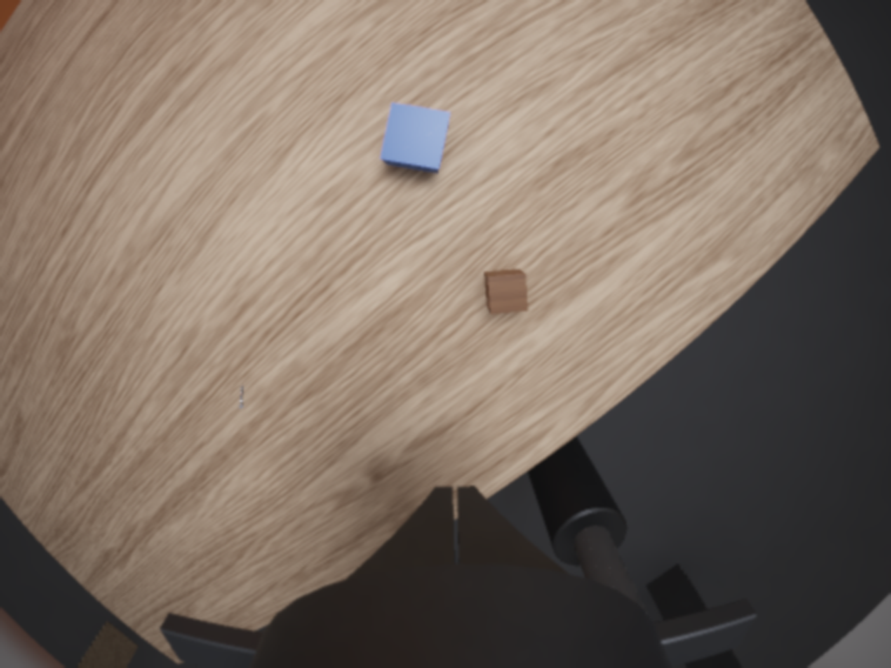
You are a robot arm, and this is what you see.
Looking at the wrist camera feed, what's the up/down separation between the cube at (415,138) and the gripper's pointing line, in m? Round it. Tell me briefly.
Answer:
The cube at (415,138) is 0.14 m up.
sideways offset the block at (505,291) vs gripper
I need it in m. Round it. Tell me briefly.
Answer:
My estimate is 0.05 m to the right.
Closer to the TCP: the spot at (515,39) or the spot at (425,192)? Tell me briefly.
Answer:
The spot at (425,192) is closer.
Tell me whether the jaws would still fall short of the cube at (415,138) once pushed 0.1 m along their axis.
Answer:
yes
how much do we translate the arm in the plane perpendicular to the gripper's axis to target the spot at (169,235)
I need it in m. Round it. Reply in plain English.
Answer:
0.27 m to the left and 0.08 m up in the gripper's frame.
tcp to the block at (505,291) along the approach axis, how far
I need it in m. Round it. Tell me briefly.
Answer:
The block at (505,291): 0.25 m.
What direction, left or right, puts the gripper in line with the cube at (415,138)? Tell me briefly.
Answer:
Left, judging by the image.
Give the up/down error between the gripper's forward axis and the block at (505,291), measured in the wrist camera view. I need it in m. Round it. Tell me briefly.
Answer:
The block at (505,291) is 0.02 m up.
